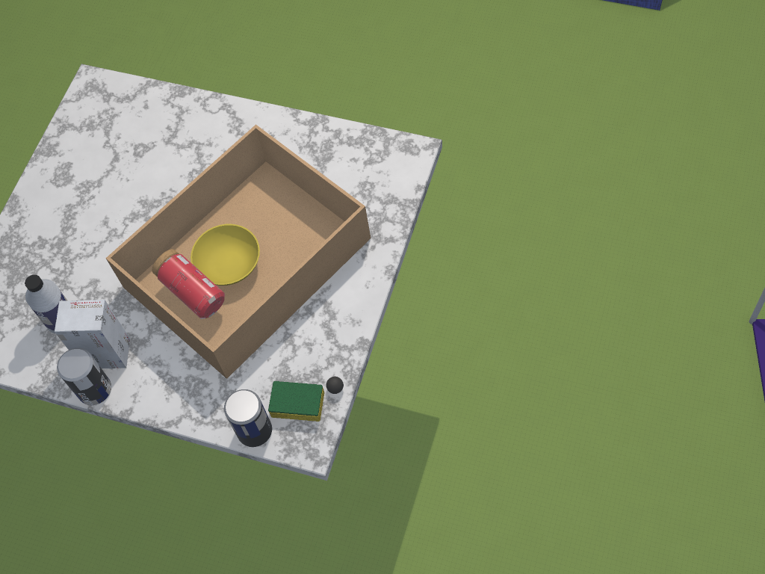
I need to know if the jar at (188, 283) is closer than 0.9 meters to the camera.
No.

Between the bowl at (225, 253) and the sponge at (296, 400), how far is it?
0.37 meters.

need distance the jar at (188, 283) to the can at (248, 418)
0.32 meters.

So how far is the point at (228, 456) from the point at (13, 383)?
0.88 meters.

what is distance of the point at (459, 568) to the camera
2.74 meters.

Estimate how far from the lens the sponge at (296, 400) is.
2.04 meters.

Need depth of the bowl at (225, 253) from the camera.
2.23 meters.

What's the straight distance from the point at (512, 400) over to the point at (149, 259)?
1.13 meters.

